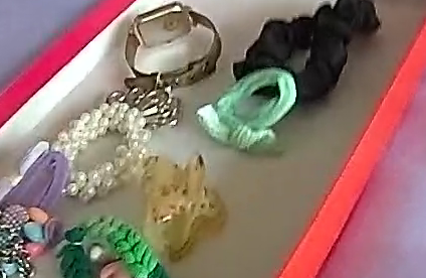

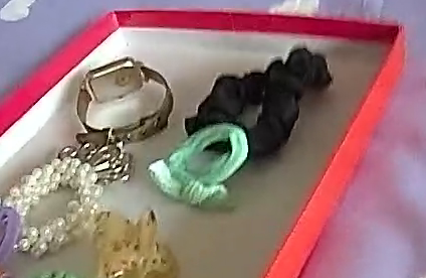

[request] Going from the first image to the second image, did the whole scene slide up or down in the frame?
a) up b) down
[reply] b)
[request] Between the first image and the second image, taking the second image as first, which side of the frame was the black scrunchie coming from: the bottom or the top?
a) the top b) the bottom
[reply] b)
